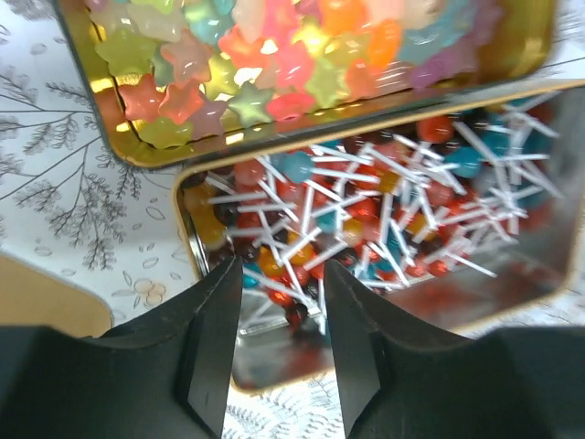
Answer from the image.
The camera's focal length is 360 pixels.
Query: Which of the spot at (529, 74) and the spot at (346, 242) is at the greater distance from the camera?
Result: The spot at (346, 242)
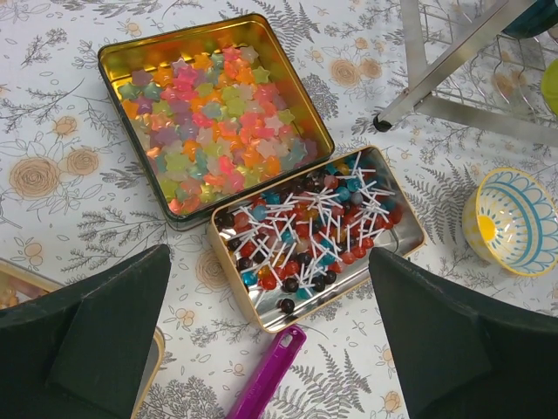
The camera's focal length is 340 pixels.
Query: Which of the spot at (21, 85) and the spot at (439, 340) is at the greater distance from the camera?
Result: The spot at (21, 85)
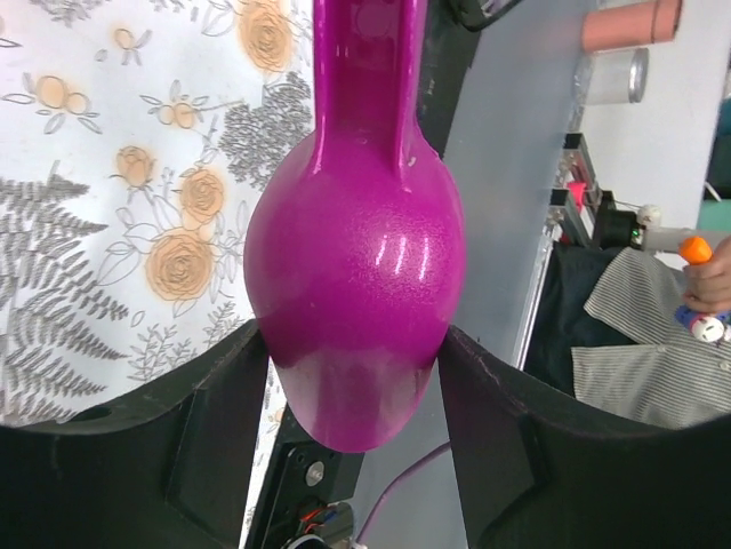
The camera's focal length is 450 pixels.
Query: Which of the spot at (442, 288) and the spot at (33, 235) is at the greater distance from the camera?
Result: The spot at (33, 235)
